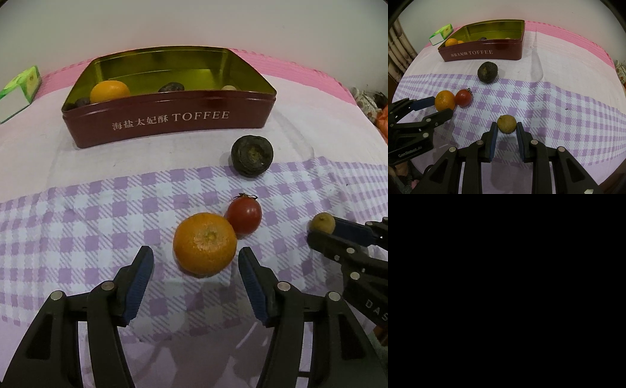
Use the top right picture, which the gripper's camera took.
If I'm looking through this camera, how far away is the small yellow-brown fruit @ [506, 123]? 0.110 m
distance the checked cloth @ [559, 107] and pixel [435, 91] 0.261 m
What's the distance from my viewpoint to pixel [435, 91]? 0.171 m
Which one is closer to the lens, the checked cloth @ [559, 107] or pixel [539, 76], in this image? The checked cloth @ [559, 107]
Estimate how far from the lens pixel [445, 100] is. 0.126 m
Does the camera see pixel [502, 162] from a shorter distance than pixel [570, 99]? Yes or no? Yes
